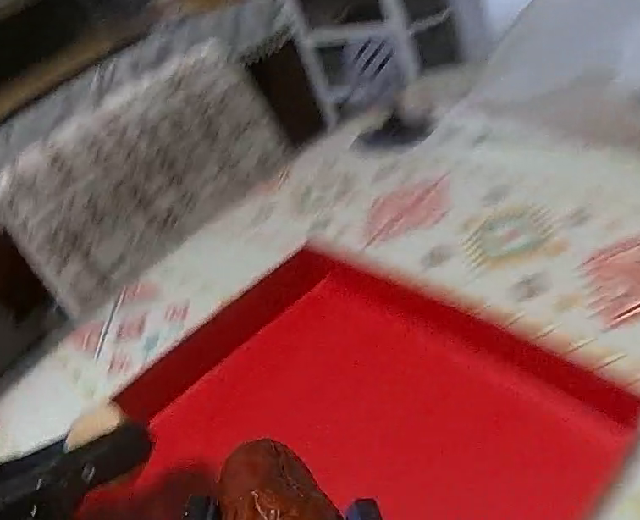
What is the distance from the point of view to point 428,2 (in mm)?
1378

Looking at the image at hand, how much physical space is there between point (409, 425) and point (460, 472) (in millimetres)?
38

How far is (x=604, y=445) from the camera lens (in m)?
0.200

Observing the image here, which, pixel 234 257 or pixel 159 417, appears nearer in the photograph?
pixel 159 417

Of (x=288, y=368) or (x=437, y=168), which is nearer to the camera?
(x=288, y=368)

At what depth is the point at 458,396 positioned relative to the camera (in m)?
0.247

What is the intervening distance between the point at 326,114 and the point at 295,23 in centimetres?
33.7

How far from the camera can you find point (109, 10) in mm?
1205

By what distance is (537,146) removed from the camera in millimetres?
438

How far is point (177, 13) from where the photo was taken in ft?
4.511

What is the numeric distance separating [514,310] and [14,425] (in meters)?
0.365

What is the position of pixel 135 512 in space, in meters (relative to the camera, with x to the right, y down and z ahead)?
(-0.098, 0.131, 0.238)

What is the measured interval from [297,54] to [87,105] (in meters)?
0.719

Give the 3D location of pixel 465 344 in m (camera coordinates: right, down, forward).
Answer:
(0.078, 0.043, 0.268)

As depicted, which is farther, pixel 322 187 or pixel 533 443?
pixel 322 187

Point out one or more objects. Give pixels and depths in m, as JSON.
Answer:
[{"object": "tray", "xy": [412, 385], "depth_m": 0.261}]

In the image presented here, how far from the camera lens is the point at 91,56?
3.907 ft

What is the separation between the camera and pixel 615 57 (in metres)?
0.406
